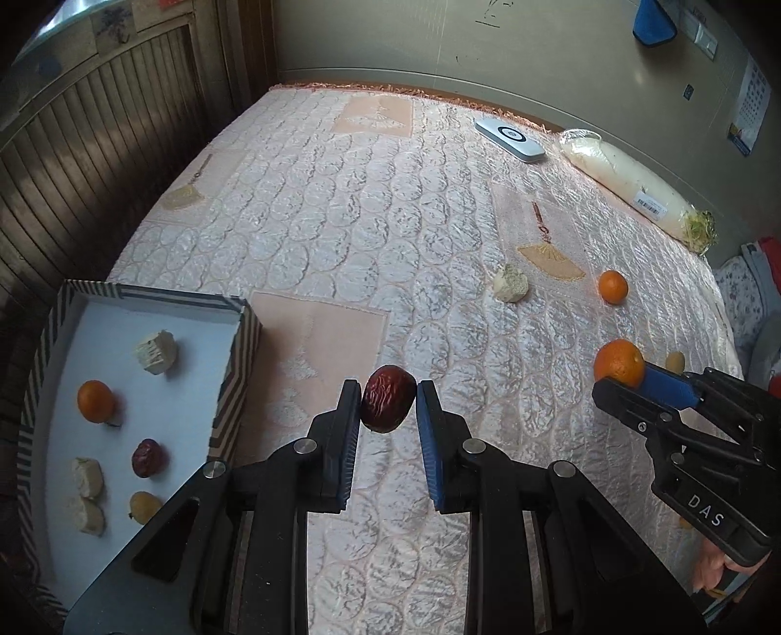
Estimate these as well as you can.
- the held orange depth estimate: 12.6 cm
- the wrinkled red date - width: 2.0 cm
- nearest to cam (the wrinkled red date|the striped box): The wrinkled red date
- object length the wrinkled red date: 2.8 cm
